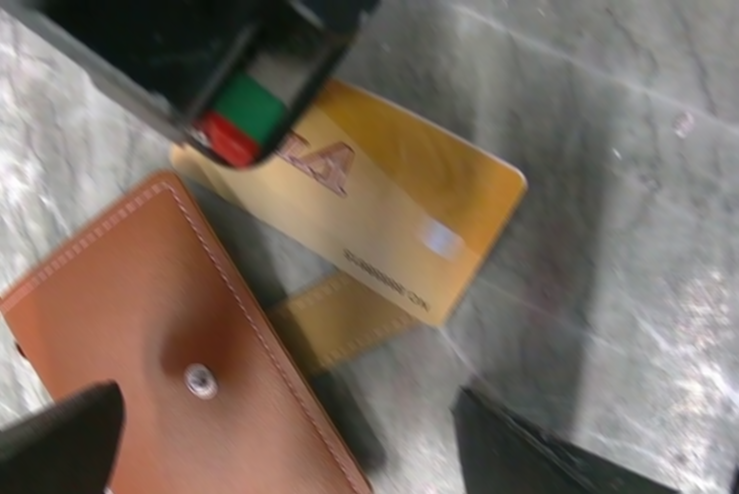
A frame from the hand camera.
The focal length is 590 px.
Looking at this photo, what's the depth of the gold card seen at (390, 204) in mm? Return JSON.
{"estimate_mm": 134}
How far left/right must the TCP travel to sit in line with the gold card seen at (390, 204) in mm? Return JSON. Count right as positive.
{"right_mm": 24}
